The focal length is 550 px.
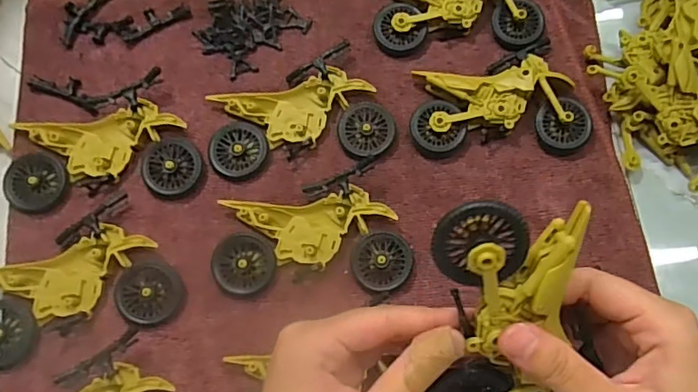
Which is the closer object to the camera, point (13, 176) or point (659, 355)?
point (659, 355)

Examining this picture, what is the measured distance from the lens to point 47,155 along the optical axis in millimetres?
368

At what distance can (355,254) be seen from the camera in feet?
1.107

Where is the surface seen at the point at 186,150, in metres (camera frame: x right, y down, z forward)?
(-0.101, -0.029, 0.360)

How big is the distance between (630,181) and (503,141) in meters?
0.090

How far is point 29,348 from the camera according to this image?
335 millimetres

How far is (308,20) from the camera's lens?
393mm

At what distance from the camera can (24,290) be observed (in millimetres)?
342

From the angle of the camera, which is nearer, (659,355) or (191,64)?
(659,355)

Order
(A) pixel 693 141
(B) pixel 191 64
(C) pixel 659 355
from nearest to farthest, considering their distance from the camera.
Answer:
(C) pixel 659 355 → (A) pixel 693 141 → (B) pixel 191 64

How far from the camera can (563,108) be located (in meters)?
0.345

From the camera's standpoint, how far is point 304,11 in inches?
15.55

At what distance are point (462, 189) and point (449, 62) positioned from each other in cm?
9.4

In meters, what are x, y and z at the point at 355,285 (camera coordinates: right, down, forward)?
(0.005, 0.055, 0.334)

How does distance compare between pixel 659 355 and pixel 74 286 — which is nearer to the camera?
pixel 659 355

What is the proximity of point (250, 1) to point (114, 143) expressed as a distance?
0.133 metres

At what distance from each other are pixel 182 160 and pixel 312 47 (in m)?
0.117

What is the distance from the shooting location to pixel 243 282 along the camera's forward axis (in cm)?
33.7

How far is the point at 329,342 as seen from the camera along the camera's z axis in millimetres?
222

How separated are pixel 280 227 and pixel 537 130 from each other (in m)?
0.178

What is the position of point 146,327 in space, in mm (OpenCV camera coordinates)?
(-117, 78, 333)

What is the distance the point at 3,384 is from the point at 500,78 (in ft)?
1.144

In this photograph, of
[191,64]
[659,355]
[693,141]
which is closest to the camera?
[659,355]
